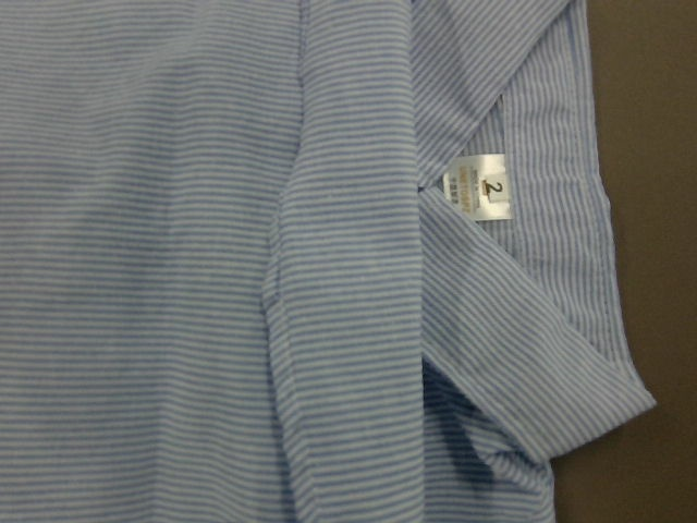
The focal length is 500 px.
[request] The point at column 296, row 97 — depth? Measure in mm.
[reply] approximately 191 mm
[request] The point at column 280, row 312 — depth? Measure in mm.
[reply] approximately 162 mm
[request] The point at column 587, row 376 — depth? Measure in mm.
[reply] approximately 169 mm
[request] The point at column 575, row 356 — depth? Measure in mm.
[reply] approximately 170 mm
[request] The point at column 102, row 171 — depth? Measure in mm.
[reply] approximately 180 mm
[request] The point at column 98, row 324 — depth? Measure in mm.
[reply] approximately 173 mm
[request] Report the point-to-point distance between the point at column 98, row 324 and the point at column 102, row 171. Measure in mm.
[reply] approximately 54 mm
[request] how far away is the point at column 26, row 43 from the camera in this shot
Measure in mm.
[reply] approximately 193 mm
